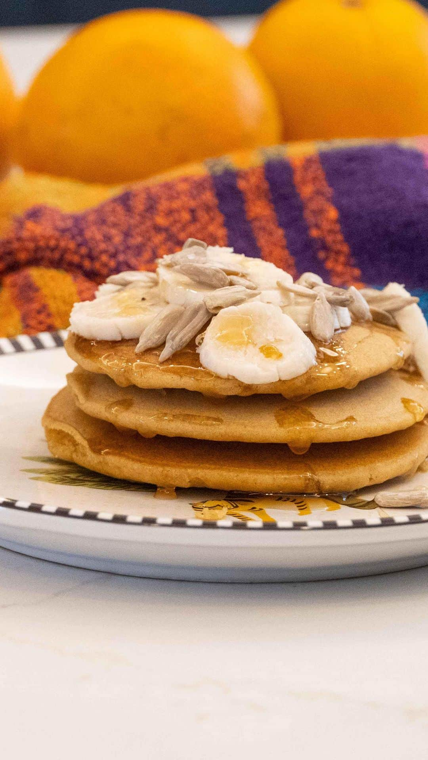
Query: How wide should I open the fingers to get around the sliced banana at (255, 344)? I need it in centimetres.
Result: Probably around 2.3 cm.
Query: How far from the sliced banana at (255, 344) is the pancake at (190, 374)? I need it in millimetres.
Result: Somewhere around 15 mm.
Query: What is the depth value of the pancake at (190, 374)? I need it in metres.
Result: 0.280 m or so.
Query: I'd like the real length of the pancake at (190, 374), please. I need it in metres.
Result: Around 0.069 m, longest side.
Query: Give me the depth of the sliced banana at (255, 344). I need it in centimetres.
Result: The depth is 28.2 cm.
